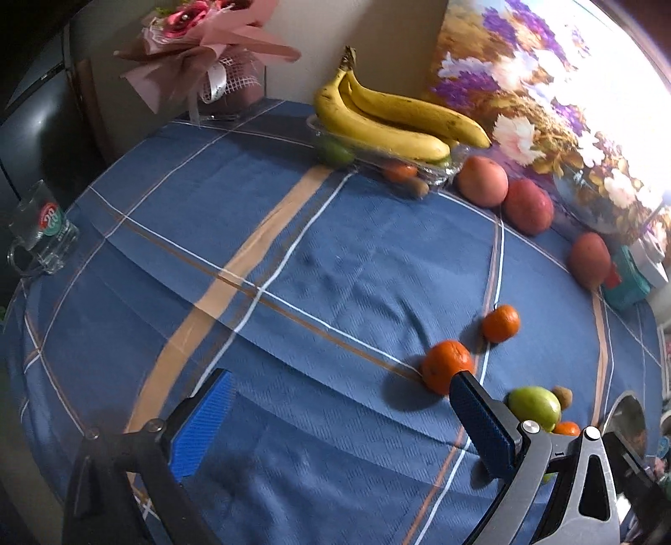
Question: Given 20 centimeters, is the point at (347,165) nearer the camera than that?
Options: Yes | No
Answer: No

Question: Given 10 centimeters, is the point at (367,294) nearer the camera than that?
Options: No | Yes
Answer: No

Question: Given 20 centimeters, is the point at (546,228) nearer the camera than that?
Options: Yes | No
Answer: No

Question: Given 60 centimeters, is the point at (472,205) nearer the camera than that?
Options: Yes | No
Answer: Yes

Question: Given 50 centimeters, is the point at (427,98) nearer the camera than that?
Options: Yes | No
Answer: Yes

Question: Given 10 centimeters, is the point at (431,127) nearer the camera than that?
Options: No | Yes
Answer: No

